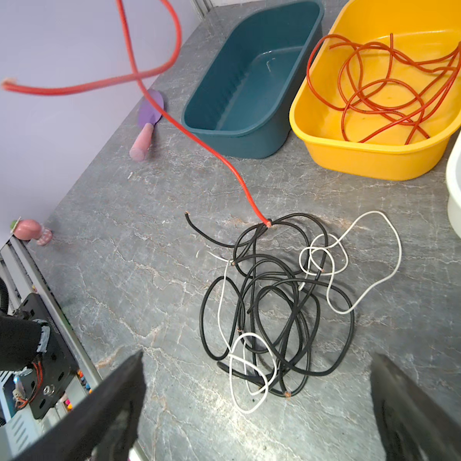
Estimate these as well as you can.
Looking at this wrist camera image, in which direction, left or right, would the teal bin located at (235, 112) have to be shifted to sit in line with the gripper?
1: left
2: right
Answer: 2
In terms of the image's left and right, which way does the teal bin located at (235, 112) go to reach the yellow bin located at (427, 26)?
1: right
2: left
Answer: 1
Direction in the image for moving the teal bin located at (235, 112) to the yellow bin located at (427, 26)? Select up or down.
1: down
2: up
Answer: 2
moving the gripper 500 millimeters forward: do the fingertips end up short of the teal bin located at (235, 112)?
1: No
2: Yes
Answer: 1
